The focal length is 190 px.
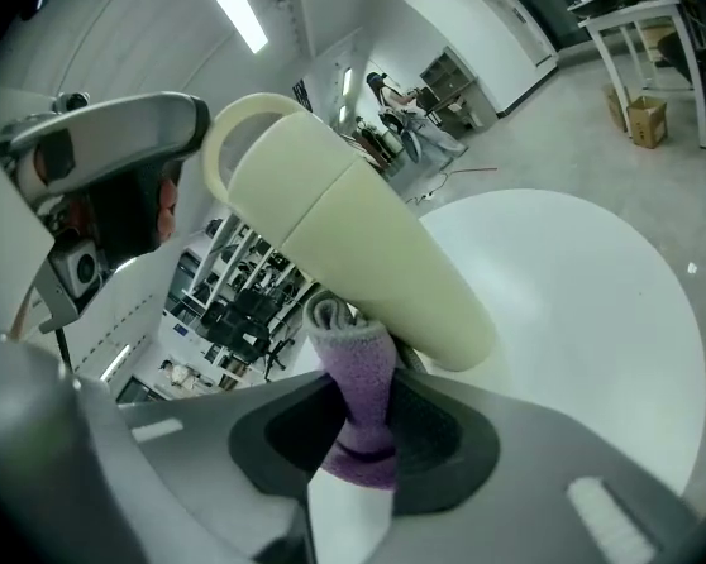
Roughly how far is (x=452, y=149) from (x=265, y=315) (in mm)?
3581

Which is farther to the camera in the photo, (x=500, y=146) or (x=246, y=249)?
(x=246, y=249)

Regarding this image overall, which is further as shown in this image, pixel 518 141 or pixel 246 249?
pixel 246 249

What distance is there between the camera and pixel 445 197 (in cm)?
180.5

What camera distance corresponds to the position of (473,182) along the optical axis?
5.059 feet

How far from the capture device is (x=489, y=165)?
4.894 feet

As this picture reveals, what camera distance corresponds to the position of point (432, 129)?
198.7 cm

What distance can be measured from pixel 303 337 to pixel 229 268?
188.1 cm

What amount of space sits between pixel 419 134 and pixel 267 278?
329.7 centimetres

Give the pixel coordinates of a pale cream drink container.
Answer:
[349,238]

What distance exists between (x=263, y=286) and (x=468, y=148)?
3.91 m

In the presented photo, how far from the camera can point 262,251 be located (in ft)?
10.18

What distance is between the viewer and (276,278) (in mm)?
3390

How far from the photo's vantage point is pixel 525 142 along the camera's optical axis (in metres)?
1.18

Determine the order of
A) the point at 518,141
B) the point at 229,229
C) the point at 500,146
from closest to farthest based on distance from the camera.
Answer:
the point at 518,141 → the point at 500,146 → the point at 229,229

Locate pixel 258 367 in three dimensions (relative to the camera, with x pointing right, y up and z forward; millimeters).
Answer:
(-1588, -1425, 2933)

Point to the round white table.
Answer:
(576,301)

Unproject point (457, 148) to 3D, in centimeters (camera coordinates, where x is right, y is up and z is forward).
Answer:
(142.5, 186.7, 211.6)

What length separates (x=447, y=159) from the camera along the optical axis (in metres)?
2.32
